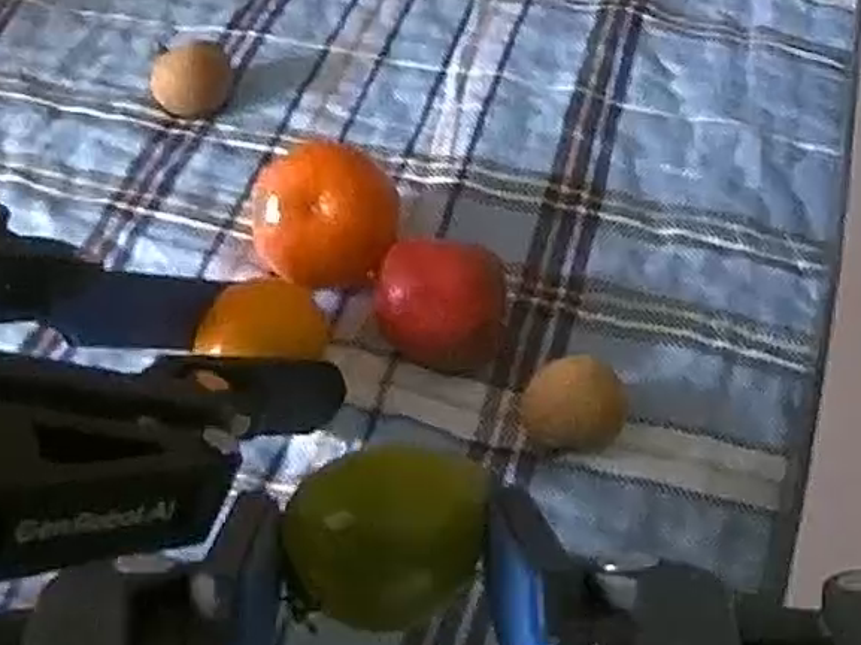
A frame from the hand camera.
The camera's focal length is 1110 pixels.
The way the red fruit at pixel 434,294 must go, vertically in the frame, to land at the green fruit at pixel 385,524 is down.
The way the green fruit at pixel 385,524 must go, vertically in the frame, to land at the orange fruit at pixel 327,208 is up.
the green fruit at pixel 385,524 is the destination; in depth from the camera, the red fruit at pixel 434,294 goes closer
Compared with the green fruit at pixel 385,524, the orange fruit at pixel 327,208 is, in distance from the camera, farther.
